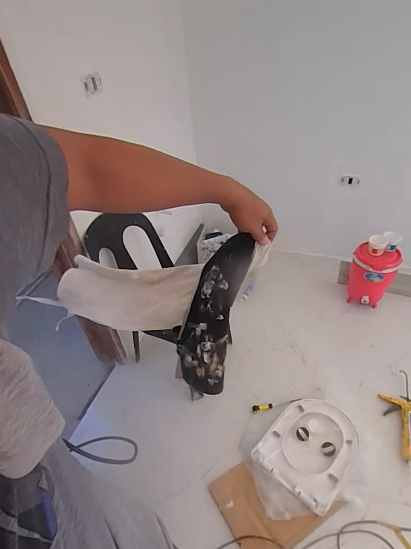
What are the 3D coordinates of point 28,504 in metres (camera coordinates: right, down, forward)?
(-0.130, 0.170, 0.221)

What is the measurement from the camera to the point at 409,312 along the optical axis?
1826 mm

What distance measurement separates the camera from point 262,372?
1.560 metres

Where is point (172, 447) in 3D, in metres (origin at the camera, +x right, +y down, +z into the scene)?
(-0.142, 0.756, 1.317)

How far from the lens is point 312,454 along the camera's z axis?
3.950 ft

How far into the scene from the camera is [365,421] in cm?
131.3

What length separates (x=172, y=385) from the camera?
1.545m

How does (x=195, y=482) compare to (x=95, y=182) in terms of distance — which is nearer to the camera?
(x=95, y=182)

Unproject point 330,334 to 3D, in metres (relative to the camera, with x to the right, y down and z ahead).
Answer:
(0.697, 0.344, 1.738)

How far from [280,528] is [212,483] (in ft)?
0.960

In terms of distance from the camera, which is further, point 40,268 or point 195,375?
point 195,375

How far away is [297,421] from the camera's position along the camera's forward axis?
4.315ft

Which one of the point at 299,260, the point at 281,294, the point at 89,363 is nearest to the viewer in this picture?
the point at 89,363

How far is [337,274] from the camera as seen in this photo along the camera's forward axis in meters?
2.119

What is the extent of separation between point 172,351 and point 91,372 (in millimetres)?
478

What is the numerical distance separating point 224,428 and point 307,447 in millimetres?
357

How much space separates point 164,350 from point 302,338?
74.9 centimetres

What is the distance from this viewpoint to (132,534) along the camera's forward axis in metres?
0.402

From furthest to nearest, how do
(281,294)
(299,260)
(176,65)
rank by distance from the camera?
(299,260) > (281,294) > (176,65)

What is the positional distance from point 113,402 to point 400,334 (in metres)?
1.577

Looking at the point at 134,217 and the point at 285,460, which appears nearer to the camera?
the point at 285,460

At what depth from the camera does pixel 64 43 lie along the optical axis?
116.9 cm

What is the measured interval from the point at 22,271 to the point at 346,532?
1.344 meters
